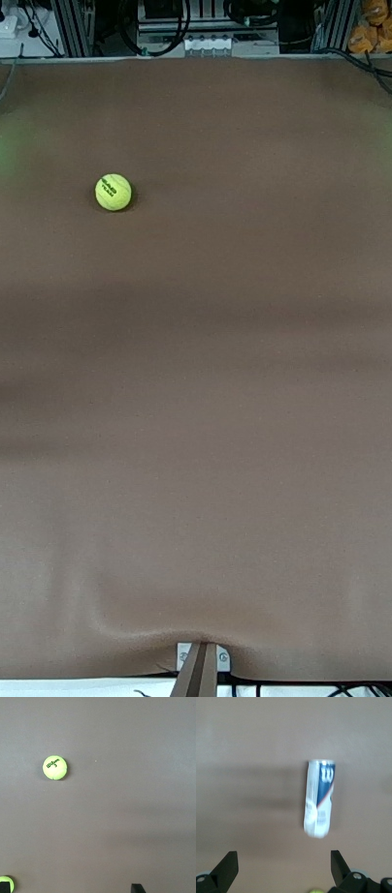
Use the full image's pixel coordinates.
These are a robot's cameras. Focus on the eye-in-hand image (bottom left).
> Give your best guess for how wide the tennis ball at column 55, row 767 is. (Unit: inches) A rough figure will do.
About 3 in.
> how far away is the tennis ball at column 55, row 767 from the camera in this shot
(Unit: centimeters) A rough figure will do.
About 57 cm.
